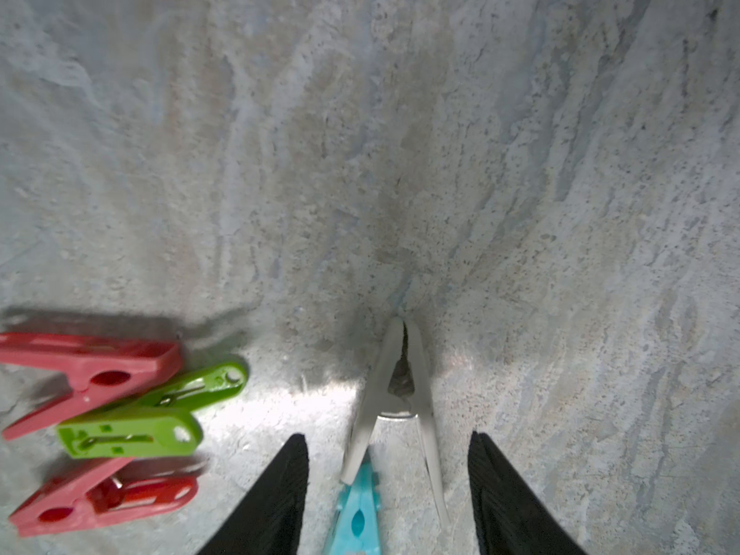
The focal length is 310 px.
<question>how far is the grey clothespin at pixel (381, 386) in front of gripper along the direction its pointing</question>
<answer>Approx. 0.022 meters.</answer>
